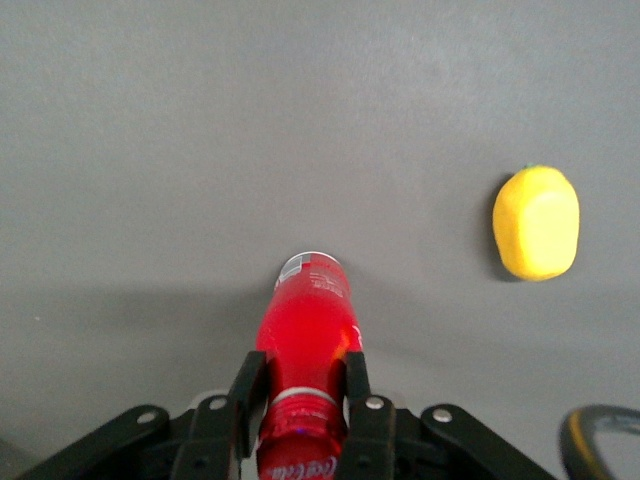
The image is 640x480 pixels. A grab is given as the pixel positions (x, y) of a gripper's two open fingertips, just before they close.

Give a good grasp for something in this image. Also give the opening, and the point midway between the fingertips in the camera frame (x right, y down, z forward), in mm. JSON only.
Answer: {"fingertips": [[468, 234], [581, 227]], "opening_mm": 87, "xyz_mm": [151, -7, 288]}

